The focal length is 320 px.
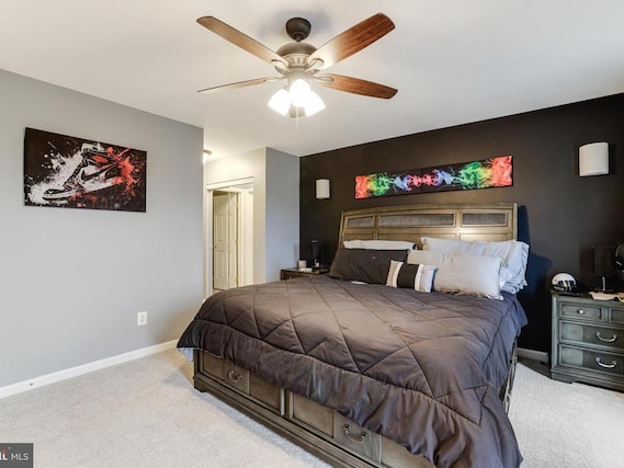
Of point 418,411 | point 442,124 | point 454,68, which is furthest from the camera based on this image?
point 442,124

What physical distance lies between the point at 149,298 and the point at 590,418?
3.76 meters

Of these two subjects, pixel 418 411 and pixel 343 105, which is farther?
pixel 343 105

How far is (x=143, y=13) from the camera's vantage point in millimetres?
1793

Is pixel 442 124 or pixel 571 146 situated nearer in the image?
pixel 571 146

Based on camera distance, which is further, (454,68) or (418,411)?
(454,68)

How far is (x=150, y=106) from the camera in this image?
3.11 meters

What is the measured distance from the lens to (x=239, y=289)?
258 cm

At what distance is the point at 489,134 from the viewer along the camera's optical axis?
3.43 meters

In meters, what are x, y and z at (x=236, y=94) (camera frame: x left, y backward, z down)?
(0.68, -2.82, -1.25)

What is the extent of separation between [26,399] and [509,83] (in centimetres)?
451

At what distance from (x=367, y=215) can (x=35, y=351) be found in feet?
11.8

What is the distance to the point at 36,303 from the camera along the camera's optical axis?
254 cm

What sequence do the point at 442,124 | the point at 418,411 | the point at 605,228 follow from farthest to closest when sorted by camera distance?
the point at 442,124 → the point at 605,228 → the point at 418,411

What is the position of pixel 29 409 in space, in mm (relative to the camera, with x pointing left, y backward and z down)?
(1984, -2190, 1230)

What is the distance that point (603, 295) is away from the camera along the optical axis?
8.70 ft

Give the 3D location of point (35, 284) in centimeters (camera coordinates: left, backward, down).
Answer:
(224, -253, 41)

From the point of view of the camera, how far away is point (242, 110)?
3.17 meters

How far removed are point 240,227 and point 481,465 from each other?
211 inches

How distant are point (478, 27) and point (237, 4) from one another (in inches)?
56.5

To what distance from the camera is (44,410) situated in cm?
218

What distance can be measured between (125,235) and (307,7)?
8.45 ft

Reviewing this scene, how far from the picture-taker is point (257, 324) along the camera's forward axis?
2050 mm
